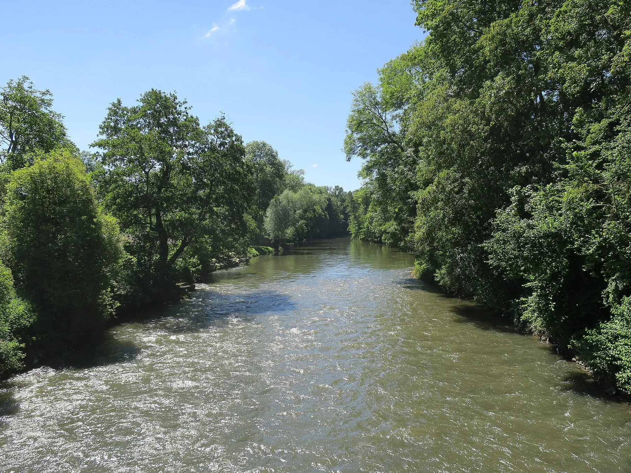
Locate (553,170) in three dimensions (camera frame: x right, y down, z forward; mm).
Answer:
(8677, -2405, 13490)

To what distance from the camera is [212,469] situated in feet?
21.9

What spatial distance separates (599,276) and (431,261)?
14145 mm

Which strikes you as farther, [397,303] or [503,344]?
[397,303]

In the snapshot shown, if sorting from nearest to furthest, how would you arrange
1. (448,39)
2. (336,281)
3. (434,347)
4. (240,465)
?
(240,465) → (434,347) → (448,39) → (336,281)

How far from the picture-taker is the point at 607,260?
952 centimetres

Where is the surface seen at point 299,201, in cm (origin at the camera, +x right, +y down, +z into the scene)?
(-322, -687, 7148)

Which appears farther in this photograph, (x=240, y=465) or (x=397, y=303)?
(x=397, y=303)

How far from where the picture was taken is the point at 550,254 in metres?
10.4

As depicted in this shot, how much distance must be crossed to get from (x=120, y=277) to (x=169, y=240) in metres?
7.65

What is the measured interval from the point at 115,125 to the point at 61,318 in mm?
13807

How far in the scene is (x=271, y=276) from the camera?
31490 mm

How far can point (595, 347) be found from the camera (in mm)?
9338

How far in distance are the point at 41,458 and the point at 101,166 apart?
18.1 meters

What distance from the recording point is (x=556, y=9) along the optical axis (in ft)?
42.2

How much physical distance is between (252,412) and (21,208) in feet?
36.3

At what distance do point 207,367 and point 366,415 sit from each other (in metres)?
5.45

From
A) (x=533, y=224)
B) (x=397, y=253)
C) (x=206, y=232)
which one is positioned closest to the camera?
(x=533, y=224)

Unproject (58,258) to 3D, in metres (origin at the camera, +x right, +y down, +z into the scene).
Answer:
(-9.19, 0.78, 13.05)

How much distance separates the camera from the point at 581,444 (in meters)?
7.20

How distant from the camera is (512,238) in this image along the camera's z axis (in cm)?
1157

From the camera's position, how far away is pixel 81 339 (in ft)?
45.8

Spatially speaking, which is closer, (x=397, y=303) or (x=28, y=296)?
(x=28, y=296)
